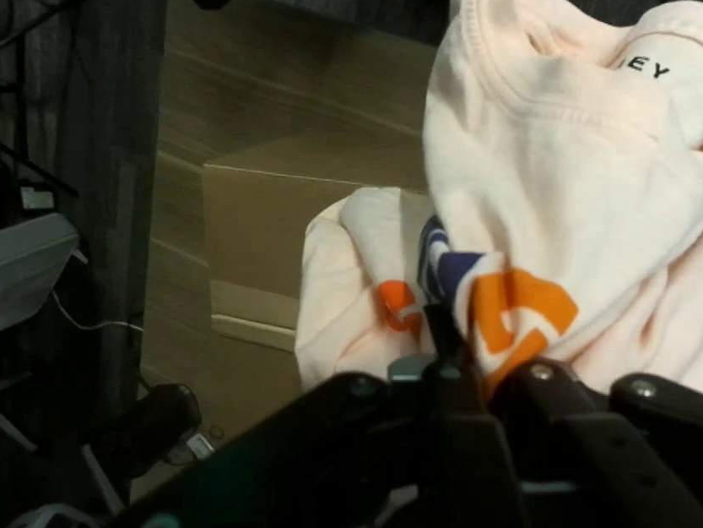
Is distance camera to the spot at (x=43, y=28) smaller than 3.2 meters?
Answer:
yes
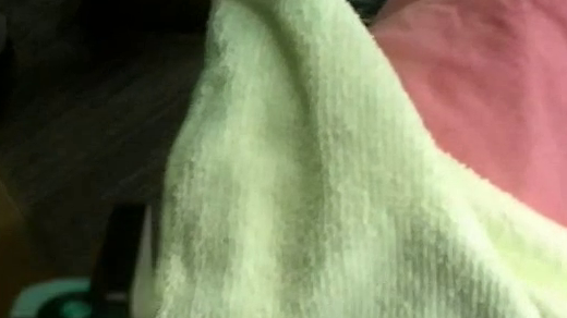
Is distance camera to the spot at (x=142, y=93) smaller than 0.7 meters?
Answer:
no
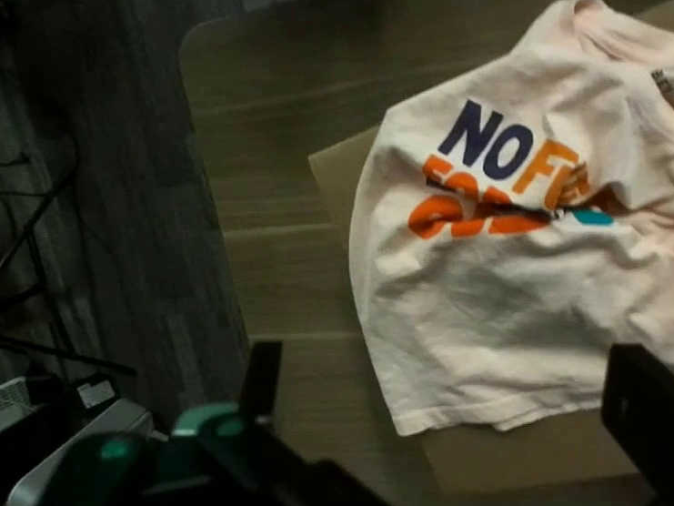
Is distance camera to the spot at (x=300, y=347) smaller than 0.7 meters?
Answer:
no
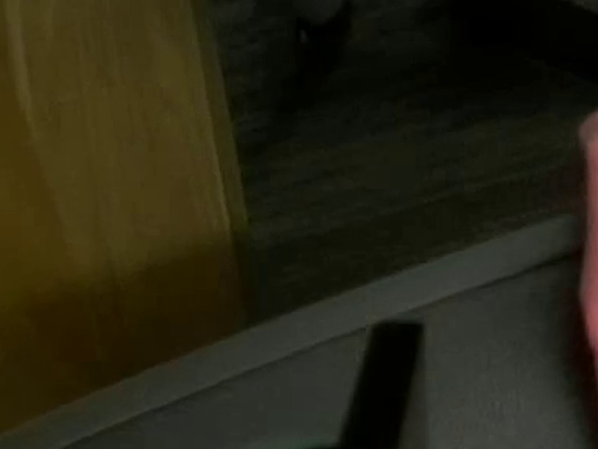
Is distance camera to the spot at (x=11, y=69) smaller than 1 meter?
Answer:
yes
